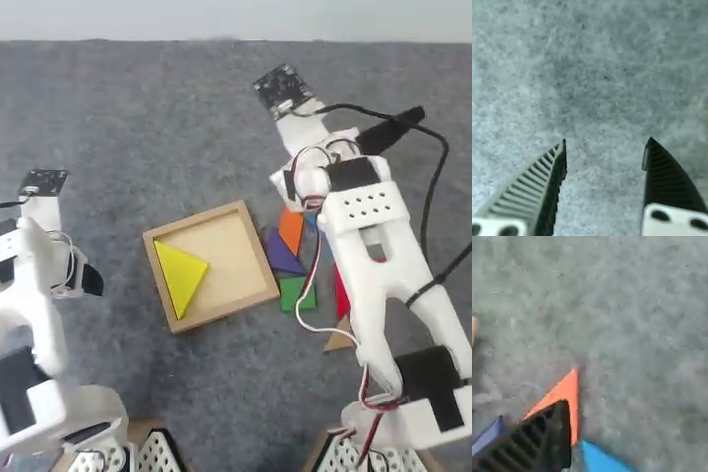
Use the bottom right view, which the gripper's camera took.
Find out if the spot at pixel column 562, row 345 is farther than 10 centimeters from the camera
yes
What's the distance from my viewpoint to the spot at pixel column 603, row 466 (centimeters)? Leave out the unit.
20.7
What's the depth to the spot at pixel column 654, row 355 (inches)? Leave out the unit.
8.8
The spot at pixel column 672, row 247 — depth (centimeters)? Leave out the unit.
23.1
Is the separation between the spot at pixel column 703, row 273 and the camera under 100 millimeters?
no
